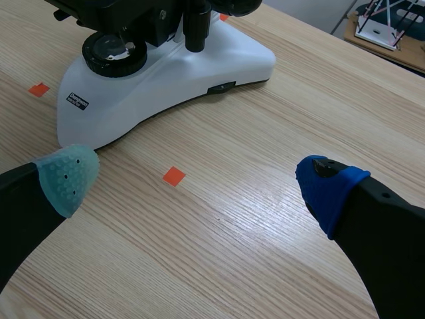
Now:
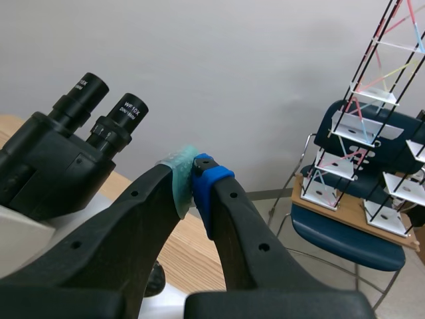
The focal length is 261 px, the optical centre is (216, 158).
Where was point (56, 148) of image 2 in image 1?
out of view
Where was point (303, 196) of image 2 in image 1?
[358, 33]
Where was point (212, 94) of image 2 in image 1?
out of view
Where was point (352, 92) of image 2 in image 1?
out of view
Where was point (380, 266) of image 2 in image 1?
out of view
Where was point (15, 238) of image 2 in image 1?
out of view
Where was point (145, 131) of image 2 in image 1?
out of view
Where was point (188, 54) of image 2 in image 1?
out of view
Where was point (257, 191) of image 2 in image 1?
hidden
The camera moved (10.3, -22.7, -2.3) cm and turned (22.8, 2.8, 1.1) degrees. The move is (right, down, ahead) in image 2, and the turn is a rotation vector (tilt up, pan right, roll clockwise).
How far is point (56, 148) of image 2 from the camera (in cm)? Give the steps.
Match in image 1: out of view, so can't triangulate
Depth ≈ 20.7 cm
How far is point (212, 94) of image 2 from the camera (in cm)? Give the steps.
Match in image 1: out of view, so can't triangulate
Depth ≈ 115.4 cm
